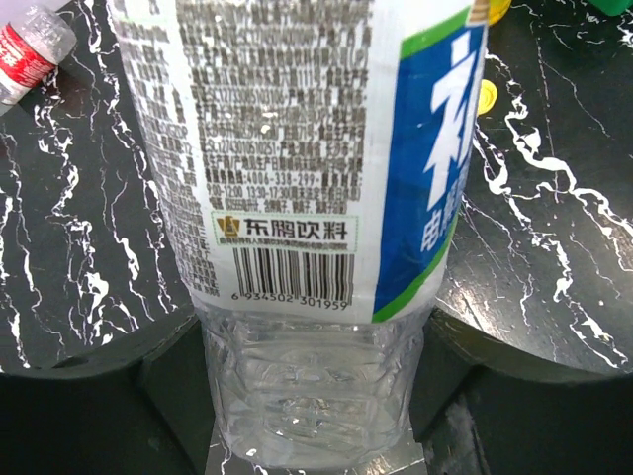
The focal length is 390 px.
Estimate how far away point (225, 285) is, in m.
0.08
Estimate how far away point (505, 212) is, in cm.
34.0
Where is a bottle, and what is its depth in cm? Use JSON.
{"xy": [38, 39], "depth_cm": 48.2}
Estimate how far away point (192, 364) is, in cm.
10.1
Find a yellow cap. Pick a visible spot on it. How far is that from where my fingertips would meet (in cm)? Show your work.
Where the fingertips would meet: at (312, 291), depth ≈ 14.9 cm
Yellow cap: at (489, 93), depth ≈ 36.0 cm
Forward = object depth - fingertip depth = 36.0 - 14.9 = 21.1 cm
Right of the fingertips ≈ 16.3 cm
Down from the fingertips ≈ -15.8 cm
Straight-line distance = √(forward² + right² + down²) = √(21.1² + 16.3² + (-15.8)²) = 31.0 cm
